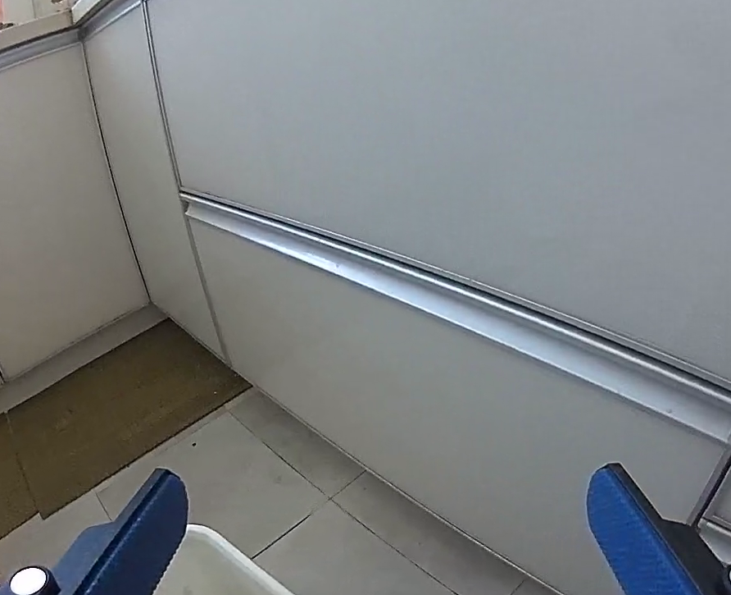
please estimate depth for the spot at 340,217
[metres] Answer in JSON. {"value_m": 0.446}
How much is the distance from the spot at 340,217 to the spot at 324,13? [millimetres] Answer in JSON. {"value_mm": 179}
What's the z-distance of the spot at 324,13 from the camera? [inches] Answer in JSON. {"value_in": 13.8}
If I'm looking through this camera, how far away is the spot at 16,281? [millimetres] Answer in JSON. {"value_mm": 864}
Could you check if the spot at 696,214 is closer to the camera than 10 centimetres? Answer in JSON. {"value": false}
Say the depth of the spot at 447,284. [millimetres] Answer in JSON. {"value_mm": 379}
